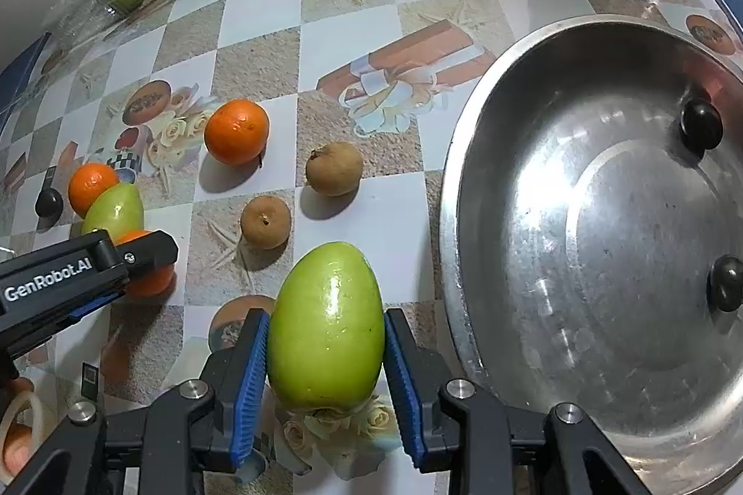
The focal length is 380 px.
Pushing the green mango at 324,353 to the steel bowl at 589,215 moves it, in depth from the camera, farther
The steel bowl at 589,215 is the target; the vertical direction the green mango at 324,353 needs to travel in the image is up.
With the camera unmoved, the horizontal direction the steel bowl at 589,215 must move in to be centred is left.
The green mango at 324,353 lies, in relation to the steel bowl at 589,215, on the left side of it in the image.
